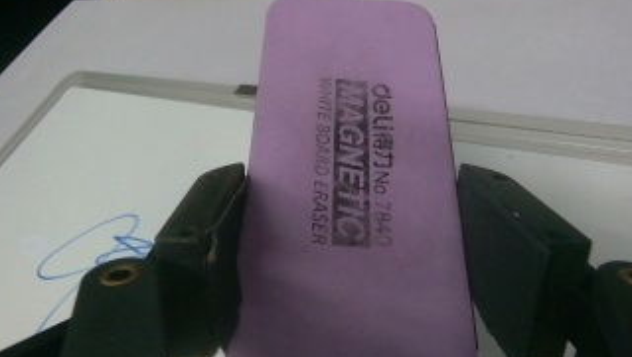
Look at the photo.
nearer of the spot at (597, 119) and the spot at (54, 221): the spot at (597, 119)
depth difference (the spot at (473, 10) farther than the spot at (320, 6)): 125 millimeters
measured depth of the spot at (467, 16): 251 millimeters
